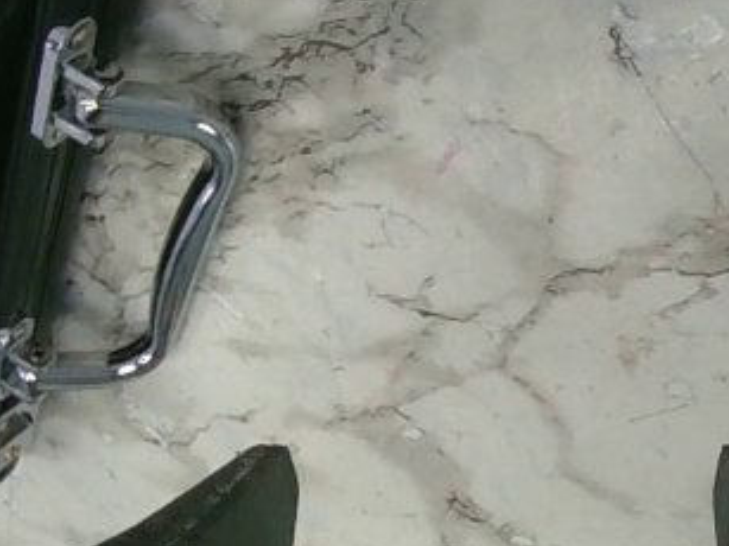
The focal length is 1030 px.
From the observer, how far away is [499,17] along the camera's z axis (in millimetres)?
210

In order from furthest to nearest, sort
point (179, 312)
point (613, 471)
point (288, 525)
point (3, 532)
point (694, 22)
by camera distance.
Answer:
1. point (3, 532)
2. point (179, 312)
3. point (613, 471)
4. point (694, 22)
5. point (288, 525)

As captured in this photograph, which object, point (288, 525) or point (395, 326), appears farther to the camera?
point (395, 326)

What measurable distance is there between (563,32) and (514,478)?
129mm

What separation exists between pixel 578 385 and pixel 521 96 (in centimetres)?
7.6

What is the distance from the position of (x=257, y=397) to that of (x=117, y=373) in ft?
0.132

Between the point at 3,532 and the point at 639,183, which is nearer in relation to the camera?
the point at 639,183

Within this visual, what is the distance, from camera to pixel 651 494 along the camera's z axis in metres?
0.258

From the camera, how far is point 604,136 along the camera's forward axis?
8.32 inches

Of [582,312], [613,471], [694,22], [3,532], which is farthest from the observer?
[3,532]

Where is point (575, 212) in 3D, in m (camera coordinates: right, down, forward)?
(0.047, -0.013, 0.225)

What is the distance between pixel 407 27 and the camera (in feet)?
0.729

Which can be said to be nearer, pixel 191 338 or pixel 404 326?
pixel 404 326

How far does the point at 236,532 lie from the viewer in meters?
0.121

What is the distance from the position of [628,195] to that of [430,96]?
0.048 m

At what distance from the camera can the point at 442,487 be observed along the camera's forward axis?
297mm

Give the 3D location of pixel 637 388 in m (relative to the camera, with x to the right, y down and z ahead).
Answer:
(0.066, 0.028, 0.242)

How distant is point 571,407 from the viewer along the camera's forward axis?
0.838 ft

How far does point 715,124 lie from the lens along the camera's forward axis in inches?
7.77

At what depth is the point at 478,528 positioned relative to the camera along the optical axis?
29.9 centimetres

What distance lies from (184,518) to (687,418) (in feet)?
0.515

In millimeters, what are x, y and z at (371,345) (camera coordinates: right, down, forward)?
(3, 20, 279)

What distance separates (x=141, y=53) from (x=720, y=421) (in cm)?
16.5
